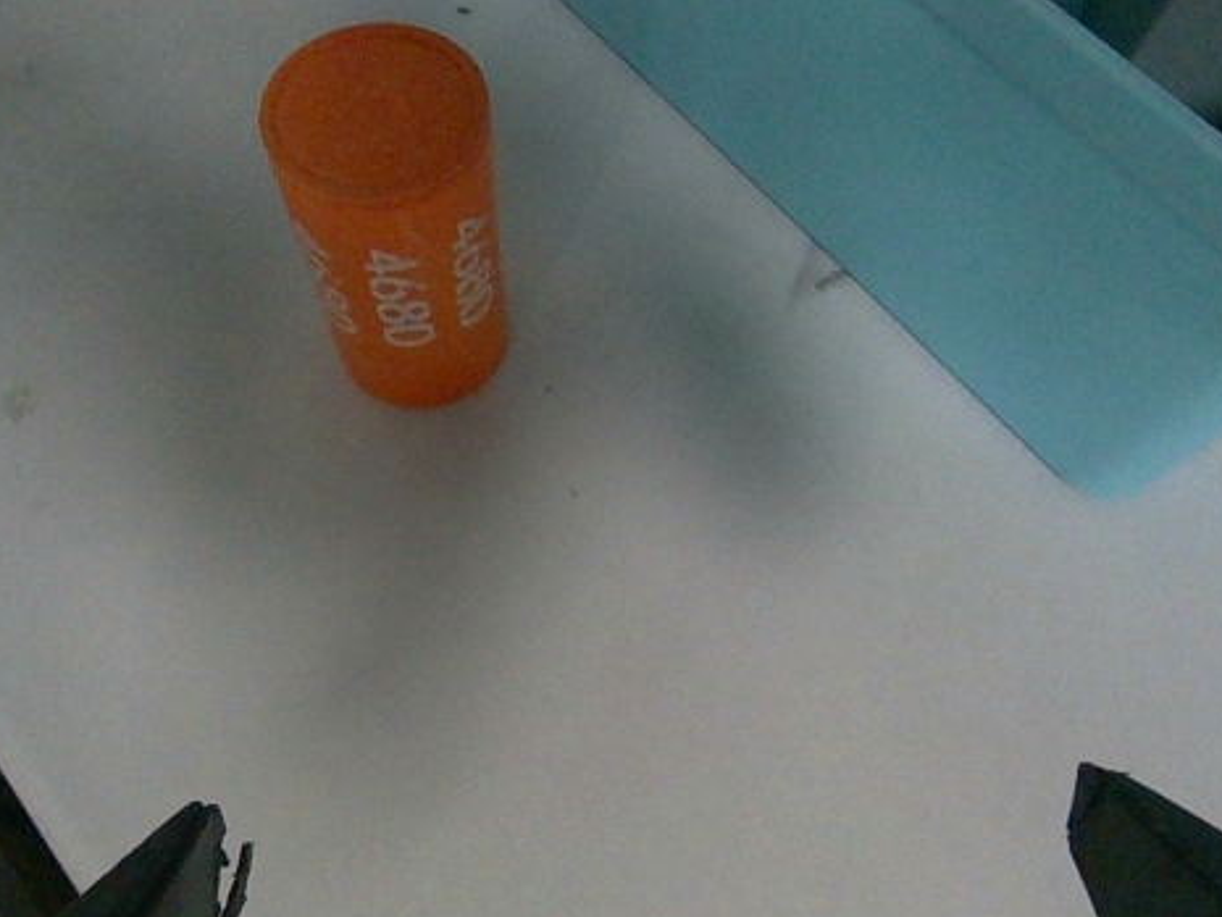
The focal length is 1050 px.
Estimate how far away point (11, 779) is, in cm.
24.2
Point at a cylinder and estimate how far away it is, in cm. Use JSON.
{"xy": [392, 211], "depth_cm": 20.1}
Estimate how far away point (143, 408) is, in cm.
27.4
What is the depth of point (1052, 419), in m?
0.247
